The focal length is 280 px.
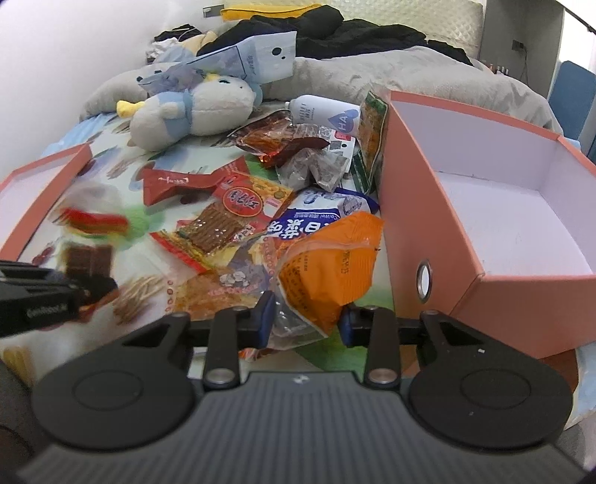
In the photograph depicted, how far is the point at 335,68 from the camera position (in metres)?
0.53

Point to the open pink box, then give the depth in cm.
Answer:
(502,223), 29.9 cm

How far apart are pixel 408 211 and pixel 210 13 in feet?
7.20

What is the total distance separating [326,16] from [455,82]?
1.610ft

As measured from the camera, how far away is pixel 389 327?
0.269 feet

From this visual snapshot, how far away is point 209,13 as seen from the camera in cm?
148.7

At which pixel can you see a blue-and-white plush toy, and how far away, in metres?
(194, 108), 0.395 metres

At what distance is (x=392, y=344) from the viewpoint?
71mm

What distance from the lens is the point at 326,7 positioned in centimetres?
70.4

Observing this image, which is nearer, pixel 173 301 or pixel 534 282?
pixel 534 282

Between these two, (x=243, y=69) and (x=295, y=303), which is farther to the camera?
(x=243, y=69)

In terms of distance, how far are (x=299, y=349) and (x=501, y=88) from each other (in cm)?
75.3

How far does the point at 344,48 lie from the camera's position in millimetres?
647

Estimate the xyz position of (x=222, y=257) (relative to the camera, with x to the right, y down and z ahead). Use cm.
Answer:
(-7.5, 2.4, 25.5)

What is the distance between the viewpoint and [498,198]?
1.100ft

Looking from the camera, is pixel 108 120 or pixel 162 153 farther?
pixel 108 120

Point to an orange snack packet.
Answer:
(328, 260)

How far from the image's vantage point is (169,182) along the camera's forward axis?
318 mm

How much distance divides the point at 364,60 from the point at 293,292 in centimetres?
69.7

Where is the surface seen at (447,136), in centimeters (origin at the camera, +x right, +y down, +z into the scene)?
(20.8, -13.6, 33.7)

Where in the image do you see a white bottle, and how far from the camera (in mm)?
(324, 111), 431 mm
